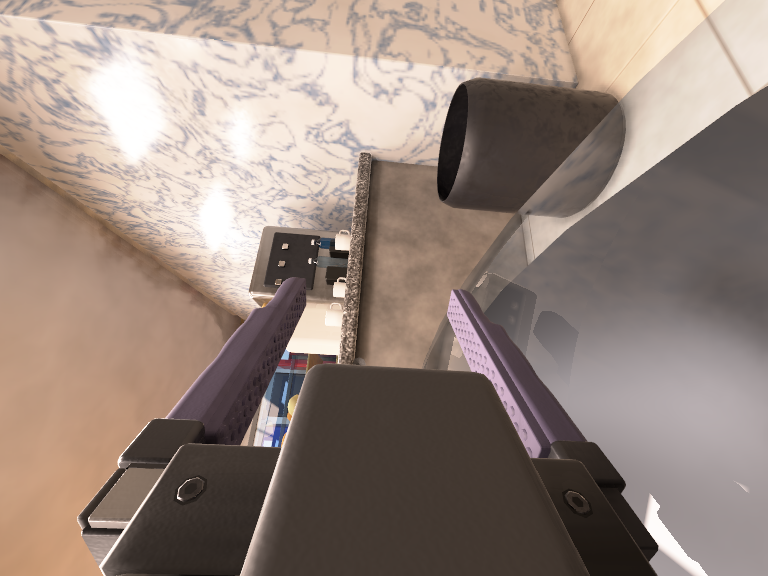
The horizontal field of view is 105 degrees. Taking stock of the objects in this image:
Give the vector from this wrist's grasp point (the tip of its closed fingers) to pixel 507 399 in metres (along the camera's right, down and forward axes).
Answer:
(0.042, 0.031, -0.073)

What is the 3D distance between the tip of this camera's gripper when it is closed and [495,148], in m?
1.043

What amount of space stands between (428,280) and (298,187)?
114.3 centimetres

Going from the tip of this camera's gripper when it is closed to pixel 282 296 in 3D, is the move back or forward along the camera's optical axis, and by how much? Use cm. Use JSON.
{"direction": "back", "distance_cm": 2.9}

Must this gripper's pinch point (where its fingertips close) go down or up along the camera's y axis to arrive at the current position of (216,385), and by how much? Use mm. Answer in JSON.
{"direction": "down", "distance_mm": 23}

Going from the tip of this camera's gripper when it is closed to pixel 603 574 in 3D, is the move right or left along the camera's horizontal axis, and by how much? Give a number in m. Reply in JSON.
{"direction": "right", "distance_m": 0.036}

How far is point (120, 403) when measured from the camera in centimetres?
308.1

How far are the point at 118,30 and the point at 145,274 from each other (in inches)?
109.32

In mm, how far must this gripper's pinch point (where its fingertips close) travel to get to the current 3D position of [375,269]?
1330

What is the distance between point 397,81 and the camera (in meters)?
1.314

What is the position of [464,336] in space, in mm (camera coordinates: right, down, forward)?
(38, 23, 140)

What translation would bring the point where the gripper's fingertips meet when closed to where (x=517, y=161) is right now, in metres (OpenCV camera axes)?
(0.466, -0.444, 0.864)

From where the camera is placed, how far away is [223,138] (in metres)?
1.654

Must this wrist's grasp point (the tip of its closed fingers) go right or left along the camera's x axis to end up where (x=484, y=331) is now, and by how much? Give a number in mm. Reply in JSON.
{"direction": "right", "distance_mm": 46}

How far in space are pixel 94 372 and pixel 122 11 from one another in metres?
2.933

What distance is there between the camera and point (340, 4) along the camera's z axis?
1349mm

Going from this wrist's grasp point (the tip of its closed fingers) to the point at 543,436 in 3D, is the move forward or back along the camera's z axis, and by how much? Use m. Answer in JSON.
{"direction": "back", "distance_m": 0.089}

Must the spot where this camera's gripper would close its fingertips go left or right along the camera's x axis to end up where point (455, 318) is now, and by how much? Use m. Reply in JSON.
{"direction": "right", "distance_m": 0.041}

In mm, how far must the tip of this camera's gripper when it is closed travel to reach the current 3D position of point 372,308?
1256

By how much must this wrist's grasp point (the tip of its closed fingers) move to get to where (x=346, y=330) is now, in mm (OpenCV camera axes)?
(-163, 183, 1153)
